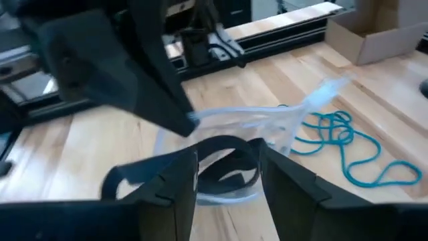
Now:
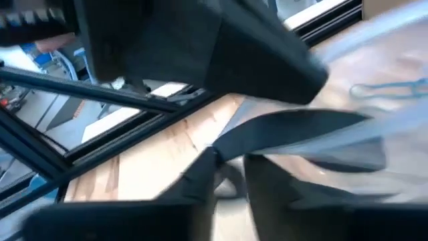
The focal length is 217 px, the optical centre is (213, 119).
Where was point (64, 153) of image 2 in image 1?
[20, 101]
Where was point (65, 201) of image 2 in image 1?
[15, 146]
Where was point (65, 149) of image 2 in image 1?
[23, 97]
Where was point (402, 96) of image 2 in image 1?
[306, 124]
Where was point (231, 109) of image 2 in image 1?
hidden
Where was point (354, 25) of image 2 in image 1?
[313, 45]
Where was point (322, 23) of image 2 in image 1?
[288, 34]
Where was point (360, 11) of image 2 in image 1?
[322, 33]
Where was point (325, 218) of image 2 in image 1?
on the gripper
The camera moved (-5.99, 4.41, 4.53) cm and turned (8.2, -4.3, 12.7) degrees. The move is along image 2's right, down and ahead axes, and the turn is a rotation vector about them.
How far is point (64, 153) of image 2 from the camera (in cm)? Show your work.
Same point in image 1: (20, 101)
Lens distortion: small
Without the rotation = (20, 101) rotated by (-8.2, 4.3, -12.7) degrees = (49, 171)
Parallax in y = 171 - 153 = 18 px
Pixels from centre = 171 - 119 = 52 px
Depth = (focal length * move down - pixels from centre * move ahead) / parallax = (217 * 4.41 - 52 * 4.53) / 18 = (956.97 - 235.56) / 18 = 721.41 / 18 = 40.1 cm
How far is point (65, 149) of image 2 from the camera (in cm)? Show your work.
Same point in image 1: (23, 97)
Lens distortion: small
Without the rotation = (23, 97) rotated by (-8.2, 4.3, -12.7) degrees = (52, 167)
Parallax in y = 167 - 149 = 18 px
Pixels from centre = 167 - 119 = 48 px
Depth = (focal length * move down - pixels from centre * move ahead) / parallax = (217 * 4.41 - 48 * 4.53) / 18 = (956.97 - 217.44) / 18 = 739.53 / 18 = 41.1 cm
